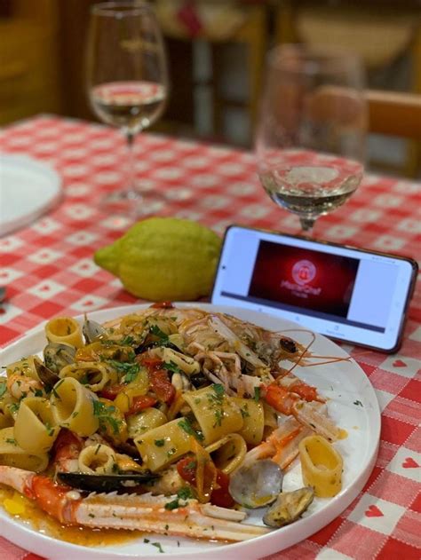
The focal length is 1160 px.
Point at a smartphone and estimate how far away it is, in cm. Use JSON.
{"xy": [318, 286], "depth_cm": 90.2}
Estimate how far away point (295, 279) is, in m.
0.913
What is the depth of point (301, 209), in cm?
92.9
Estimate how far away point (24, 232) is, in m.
1.134
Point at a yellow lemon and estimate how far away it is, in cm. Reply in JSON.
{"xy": [163, 259], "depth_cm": 94.5}
